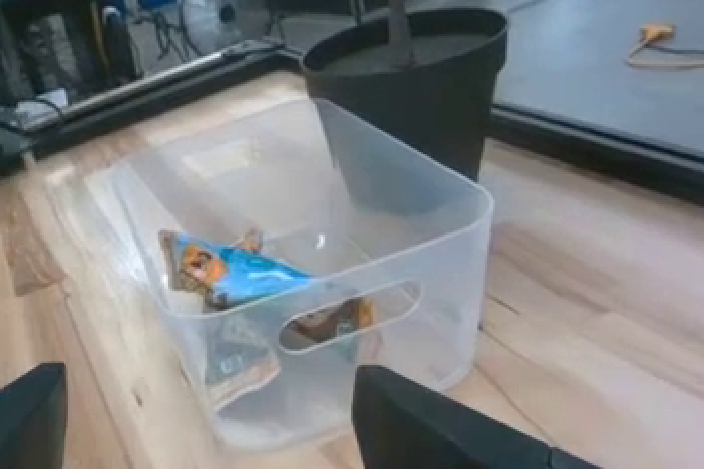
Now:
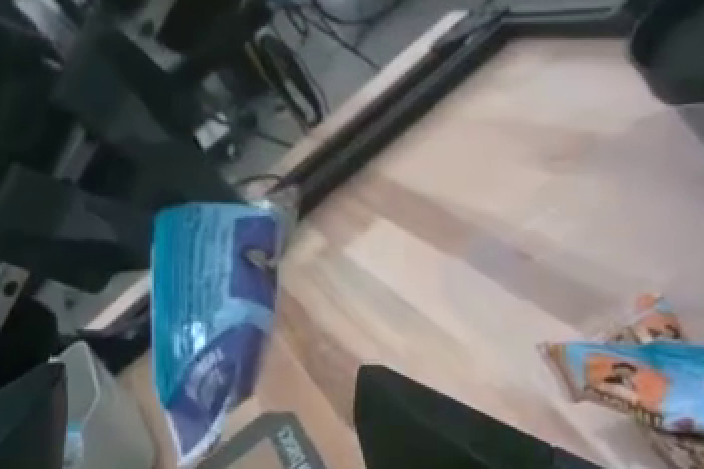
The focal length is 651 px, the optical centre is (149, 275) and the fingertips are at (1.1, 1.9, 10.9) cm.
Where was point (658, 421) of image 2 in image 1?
[210, 295]
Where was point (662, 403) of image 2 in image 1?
[215, 282]
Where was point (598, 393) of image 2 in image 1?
[185, 275]
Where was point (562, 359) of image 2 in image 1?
[172, 246]
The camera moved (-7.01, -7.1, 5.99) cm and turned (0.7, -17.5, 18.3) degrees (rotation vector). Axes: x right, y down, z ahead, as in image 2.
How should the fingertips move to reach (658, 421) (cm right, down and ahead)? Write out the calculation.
In image 1: (210, 295)
Lens distortion: small
With the camera's turn undone = (210, 295) rotated by (-0.7, 17.5, -18.3) degrees = (425, 250)
Shift in x = 425 - 658 = -233 px
Pixels from centre = 425 - 149 = 276 px
Depth = (focal length * move right - pixels from centre * move ahead) / shift = (651 * (-7.01) - 276 * 5.99) / (-233) = (-4563.51 - 1653.24) / (-233) = -6216.75 / (-233) = 26.7 cm
Right of the camera ≈ 21.2 cm
Down from the camera ≈ 6.1 cm
From the fingertips = (right, down, depth) - fingertips = (21.2, 6.1, 26.7) - (1.1, 1.9, 10.9) = (20.1, 4.2, 15.8) cm
Would closing now pinch that exact spot? no
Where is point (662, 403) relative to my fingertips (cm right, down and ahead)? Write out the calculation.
In image 1: (215, 282)
Lens distortion: small
With the camera's turn undone = (215, 282) rotated by (-0.7, 17.5, -18.3) degrees = (426, 234)
Shift in x = 426 - 662 = -236 px
Pixels from centre = 426 - 149 = 277 px
Depth = (focal length * move right - pixels from centre * move ahead) / shift = (651 * (-7.01) - 277 * 5.99) / (-236) = (-4563.51 - 1659.23) / (-236) = -6222.74 / (-236) = 26.4 cm
Right of the camera ≈ 21.1 cm
Down from the camera ≈ 5.3 cm
From the fingertips = (right, down, depth) - fingertips = (21.1, 5.3, 26.4) - (1.1, 1.9, 10.9) = (20.0, 3.4, 15.5) cm
Would closing now pinch that exact spot? no
